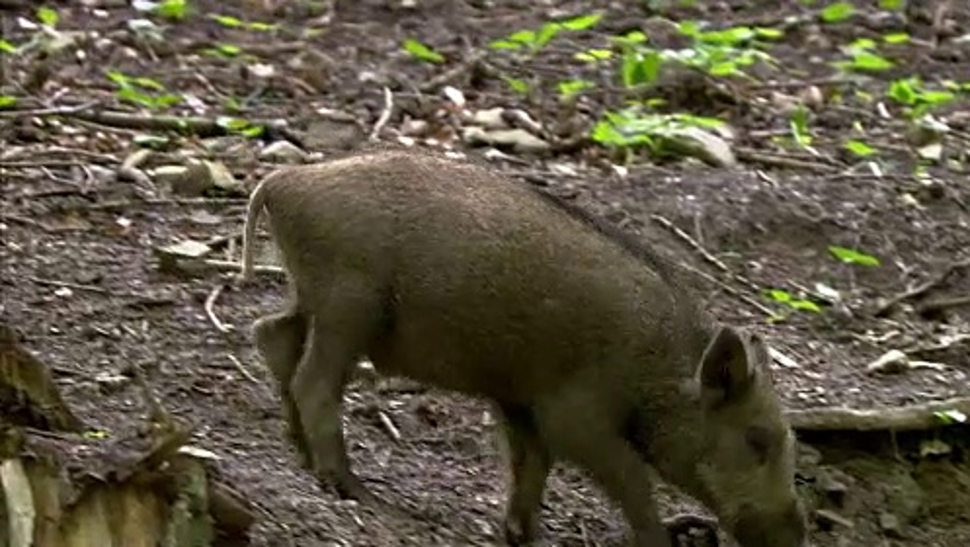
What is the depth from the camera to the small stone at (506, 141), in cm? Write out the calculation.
Edges: (461, 134), (550, 144)
Physical size parallel to the image plane ~ 39.8 cm
Size in pixels = sqrt((550 - 461)**2 + (144 - 134)**2) = 90 px
Focal length ~ 4190 px
Distance = focal length * physical size / size in pixels = 4190 * 39.8 / 90 = 1852.9 cm
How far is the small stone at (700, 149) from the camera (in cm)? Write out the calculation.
Edges: (669, 135), (736, 163)
Physical size parallel to the image plane ~ 32.3 cm
Size in pixels = sqrt((736 - 669)**2 + (163 - 135)**2) = 73 px
Distance = focal length * physical size / size in pixels = 4190 * 32.3 / 73 = 1853.9 cm
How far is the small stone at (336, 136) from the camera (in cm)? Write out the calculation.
Edges: (301, 132), (364, 141)
Physical size parallel to the image plane ~ 27.6 cm
Size in pixels = sqrt((364 - 301)**2 + (141 - 132)**2) = 64 px
Distance = focal length * physical size / size in pixels = 4190 * 27.6 / 64 = 1806.9 cm
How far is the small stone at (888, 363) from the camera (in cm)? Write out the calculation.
Edges: (866, 366), (911, 362)
Physical size parallel to the image plane ~ 15.9 cm
Size in pixels = sqrt((911 - 866)**2 + (366 - 362)**2) = 45 px
Distance = focal length * physical size / size in pixels = 4190 * 15.9 / 45 = 1480.5 cm
